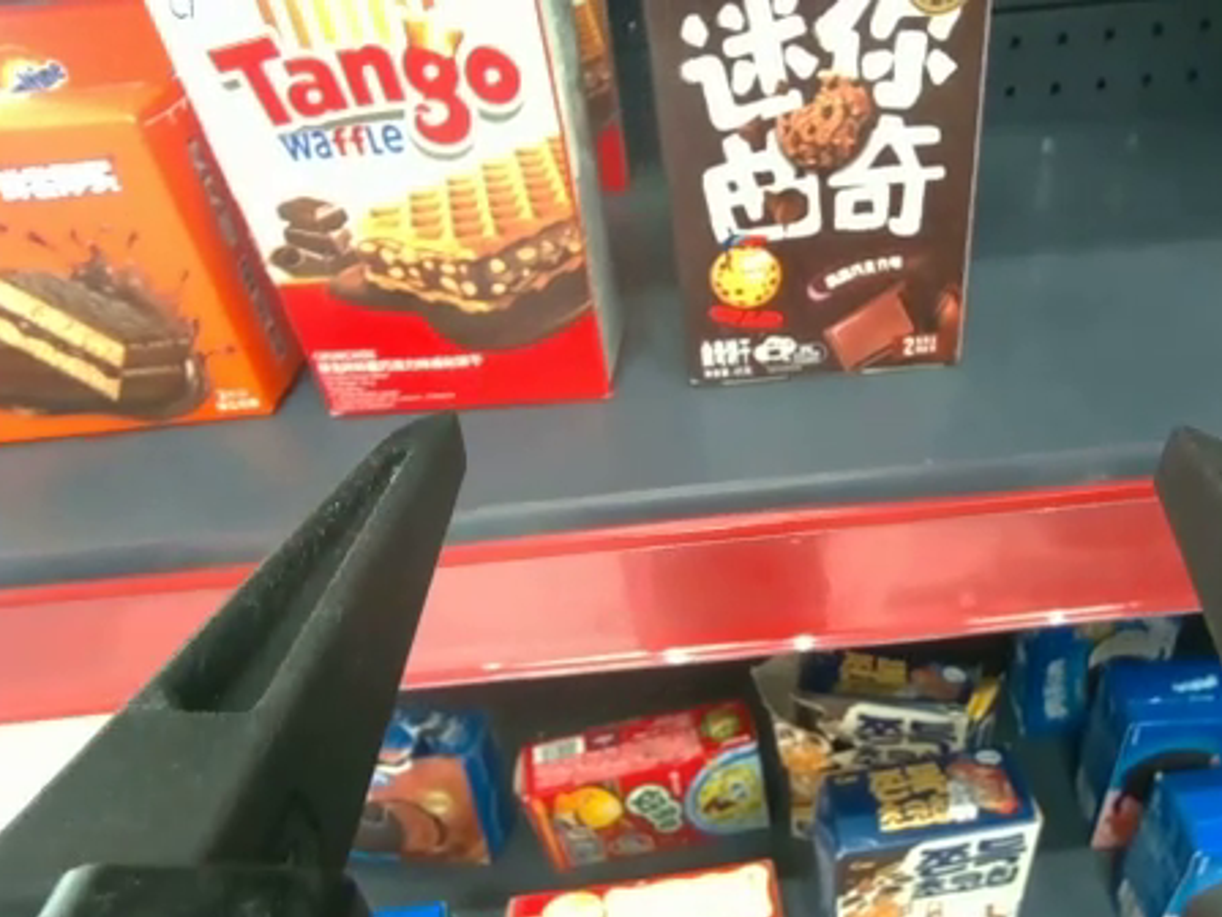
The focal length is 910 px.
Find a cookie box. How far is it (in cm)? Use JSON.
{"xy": [806, 176], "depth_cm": 26.0}
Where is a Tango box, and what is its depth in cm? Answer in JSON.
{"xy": [426, 192], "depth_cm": 25.7}
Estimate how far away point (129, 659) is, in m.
0.251
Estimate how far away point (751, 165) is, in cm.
25.8
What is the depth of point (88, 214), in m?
0.262
